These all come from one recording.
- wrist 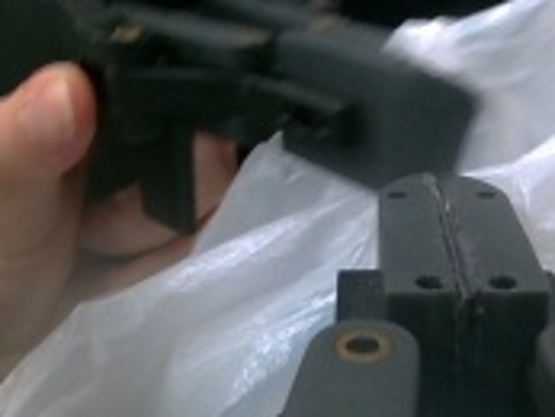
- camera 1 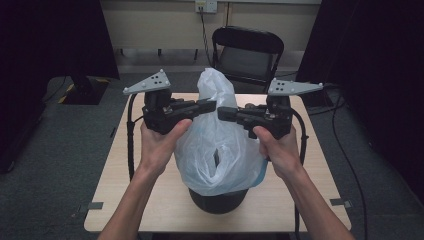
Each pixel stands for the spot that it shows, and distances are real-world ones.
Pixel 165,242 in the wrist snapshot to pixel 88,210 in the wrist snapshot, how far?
2.3 cm
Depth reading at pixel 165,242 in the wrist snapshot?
20.7 cm
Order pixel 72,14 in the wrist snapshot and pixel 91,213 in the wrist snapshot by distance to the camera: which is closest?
pixel 72,14 in the wrist snapshot
